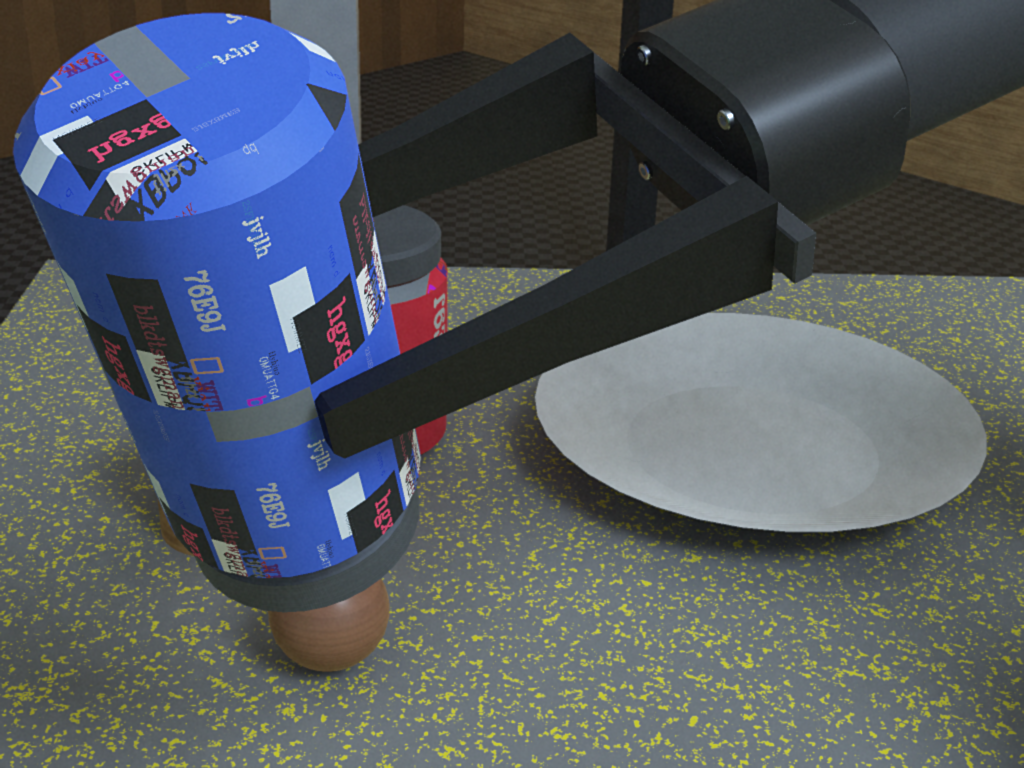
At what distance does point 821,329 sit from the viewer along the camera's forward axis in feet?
2.29

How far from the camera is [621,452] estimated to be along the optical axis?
2.027 ft

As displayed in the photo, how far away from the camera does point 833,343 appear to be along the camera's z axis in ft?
2.27

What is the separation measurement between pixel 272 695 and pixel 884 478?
28.8cm

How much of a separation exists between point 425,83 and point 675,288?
3.71 metres

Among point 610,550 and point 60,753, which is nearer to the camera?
point 60,753

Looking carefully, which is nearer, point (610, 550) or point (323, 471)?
point (323, 471)

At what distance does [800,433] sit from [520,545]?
16.1 cm

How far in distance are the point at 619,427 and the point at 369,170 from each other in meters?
0.32

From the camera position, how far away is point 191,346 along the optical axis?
266mm

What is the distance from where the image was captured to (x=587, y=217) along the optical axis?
3.01 metres

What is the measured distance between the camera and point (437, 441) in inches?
24.42

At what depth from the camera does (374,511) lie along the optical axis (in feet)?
1.05

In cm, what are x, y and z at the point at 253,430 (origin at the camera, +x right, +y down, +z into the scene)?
(-5.4, 1.0, 28.4)

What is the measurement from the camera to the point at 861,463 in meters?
0.62

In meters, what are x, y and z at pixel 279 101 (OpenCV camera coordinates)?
(-0.043, -0.053, 0.255)

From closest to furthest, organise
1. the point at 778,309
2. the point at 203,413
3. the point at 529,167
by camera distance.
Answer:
the point at 203,413 < the point at 778,309 < the point at 529,167
